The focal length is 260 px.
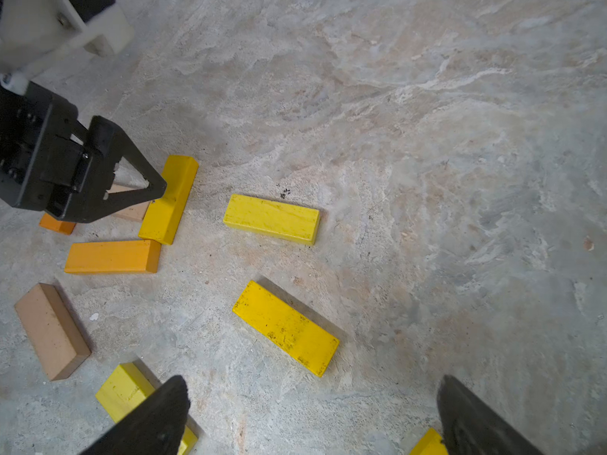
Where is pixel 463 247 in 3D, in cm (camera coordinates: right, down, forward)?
(14.0, 1.7, 22.0)

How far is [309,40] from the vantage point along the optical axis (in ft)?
1.109

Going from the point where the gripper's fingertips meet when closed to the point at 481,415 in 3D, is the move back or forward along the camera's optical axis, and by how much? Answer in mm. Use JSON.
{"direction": "back", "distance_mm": 24}

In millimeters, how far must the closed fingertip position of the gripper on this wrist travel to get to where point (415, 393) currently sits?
143

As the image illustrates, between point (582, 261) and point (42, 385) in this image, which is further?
point (42, 385)

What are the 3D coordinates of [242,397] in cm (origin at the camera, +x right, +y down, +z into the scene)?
(-5.1, 13.3, 20.8)

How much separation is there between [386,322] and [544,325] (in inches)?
4.67

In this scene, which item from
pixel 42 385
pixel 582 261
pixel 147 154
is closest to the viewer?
pixel 582 261

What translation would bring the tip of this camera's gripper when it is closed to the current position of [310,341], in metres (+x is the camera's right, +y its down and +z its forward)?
(0.004, 0.031, 0.109)

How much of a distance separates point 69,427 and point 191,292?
15.0 centimetres

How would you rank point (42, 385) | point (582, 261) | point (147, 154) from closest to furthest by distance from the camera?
point (582, 261)
point (42, 385)
point (147, 154)

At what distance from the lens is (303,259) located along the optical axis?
0.241 metres

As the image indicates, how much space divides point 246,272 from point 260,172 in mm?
102

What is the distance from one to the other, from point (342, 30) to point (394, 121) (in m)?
0.148

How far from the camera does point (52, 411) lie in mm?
231

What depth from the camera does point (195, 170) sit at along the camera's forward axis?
29.2 cm

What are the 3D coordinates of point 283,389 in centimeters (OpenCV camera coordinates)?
(-1.6, 12.5, 20.6)

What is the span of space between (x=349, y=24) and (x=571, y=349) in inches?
15.13

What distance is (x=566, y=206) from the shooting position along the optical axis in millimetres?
218

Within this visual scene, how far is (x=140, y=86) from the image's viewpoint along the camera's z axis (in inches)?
14.19

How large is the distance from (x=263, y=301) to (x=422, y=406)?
0.476ft

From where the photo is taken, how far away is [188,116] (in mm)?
326

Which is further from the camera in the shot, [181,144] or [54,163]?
[181,144]

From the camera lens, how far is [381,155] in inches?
10.41

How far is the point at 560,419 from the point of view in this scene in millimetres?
169

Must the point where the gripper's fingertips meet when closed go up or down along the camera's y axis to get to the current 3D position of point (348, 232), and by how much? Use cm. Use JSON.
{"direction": "up", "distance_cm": 5.0}
